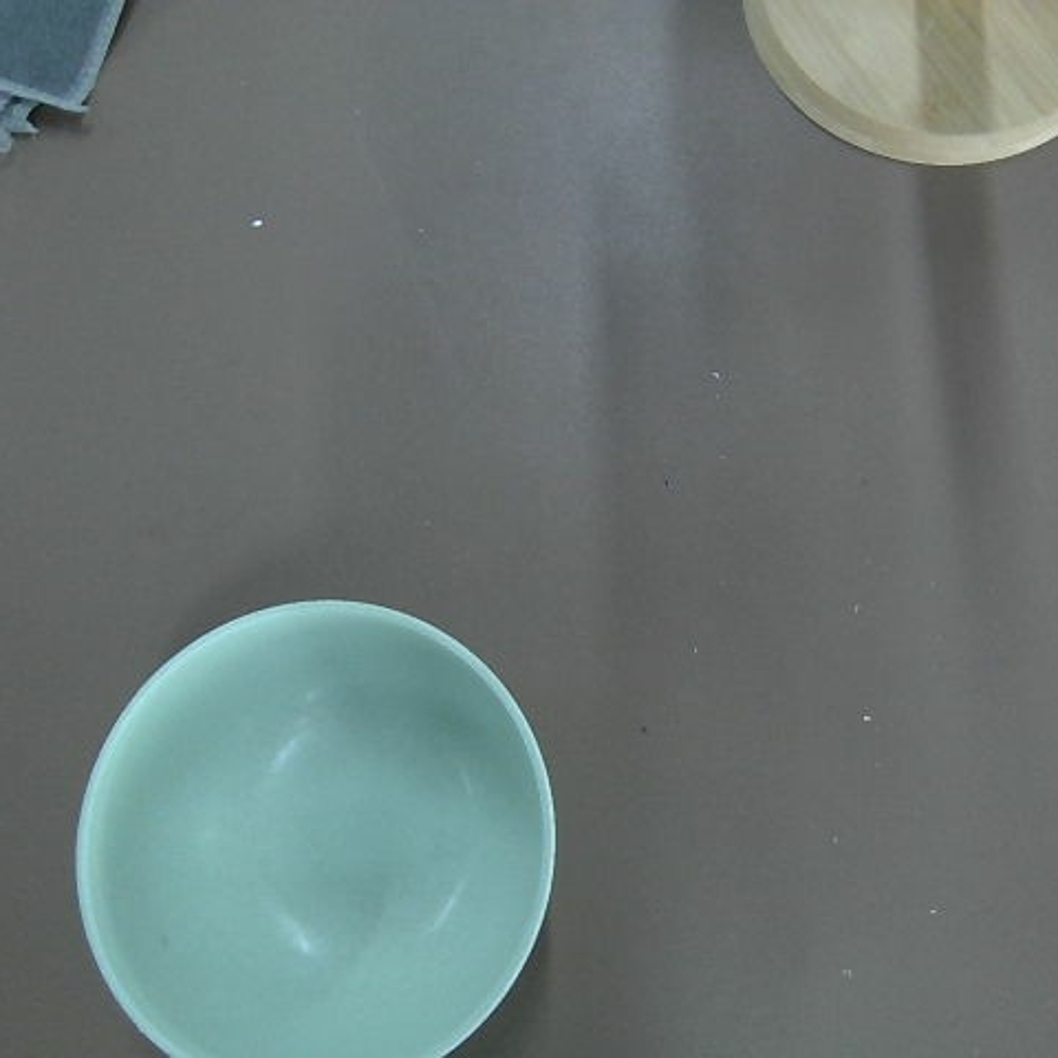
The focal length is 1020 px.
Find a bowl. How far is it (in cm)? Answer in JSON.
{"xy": [316, 825], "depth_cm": 33.6}
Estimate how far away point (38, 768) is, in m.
0.35
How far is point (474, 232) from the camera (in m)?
0.38
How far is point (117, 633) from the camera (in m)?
0.36
